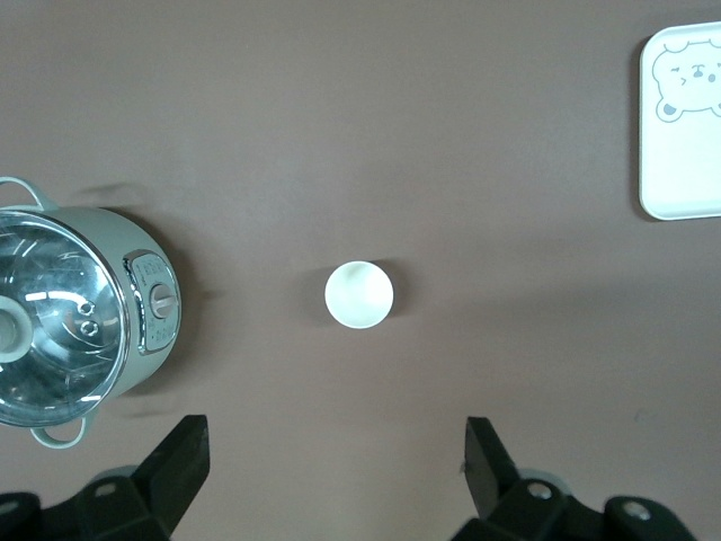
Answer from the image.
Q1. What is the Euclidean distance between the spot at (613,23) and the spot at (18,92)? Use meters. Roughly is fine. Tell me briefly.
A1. Best guess: 0.75 m.

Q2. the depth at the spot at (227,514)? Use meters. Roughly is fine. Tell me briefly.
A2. Depth: 0.63 m.

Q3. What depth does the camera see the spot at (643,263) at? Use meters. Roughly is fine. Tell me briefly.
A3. That's 0.55 m.

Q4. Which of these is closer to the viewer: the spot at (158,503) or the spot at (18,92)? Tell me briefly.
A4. The spot at (158,503) is nearer the lens.

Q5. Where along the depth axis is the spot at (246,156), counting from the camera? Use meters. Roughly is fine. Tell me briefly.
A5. The depth is 0.56 m.

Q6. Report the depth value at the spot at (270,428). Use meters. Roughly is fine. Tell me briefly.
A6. It's roughly 0.61 m from the lens.

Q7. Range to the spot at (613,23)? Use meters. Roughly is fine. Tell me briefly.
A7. 0.51 m from the camera.

